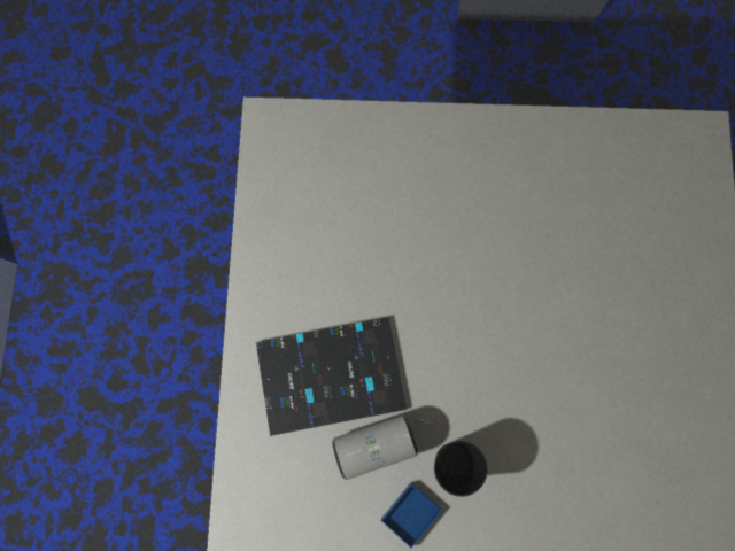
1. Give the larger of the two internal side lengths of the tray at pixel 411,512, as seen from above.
0.069m
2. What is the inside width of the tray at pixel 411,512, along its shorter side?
0.058m
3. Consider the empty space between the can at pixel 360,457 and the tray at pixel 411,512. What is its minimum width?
0.041m
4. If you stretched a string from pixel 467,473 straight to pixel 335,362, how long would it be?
0.272m
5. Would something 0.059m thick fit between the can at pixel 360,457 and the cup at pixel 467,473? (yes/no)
no
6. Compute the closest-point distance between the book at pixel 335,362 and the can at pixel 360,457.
0.012m
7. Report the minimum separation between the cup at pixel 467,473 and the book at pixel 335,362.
0.079m
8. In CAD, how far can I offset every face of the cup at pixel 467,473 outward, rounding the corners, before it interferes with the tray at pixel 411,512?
0.039m
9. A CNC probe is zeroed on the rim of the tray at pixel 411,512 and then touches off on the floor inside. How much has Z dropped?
0.014m
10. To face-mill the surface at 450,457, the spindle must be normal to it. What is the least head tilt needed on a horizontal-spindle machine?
90°
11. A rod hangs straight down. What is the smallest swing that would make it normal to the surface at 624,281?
0°
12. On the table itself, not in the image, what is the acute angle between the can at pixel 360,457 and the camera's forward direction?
74°
